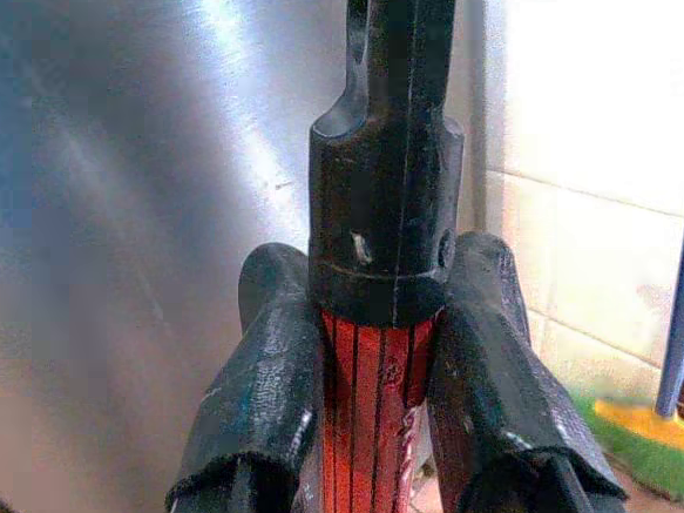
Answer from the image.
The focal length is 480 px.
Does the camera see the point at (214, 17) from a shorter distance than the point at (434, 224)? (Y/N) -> N.
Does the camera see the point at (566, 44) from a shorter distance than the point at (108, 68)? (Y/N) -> N.
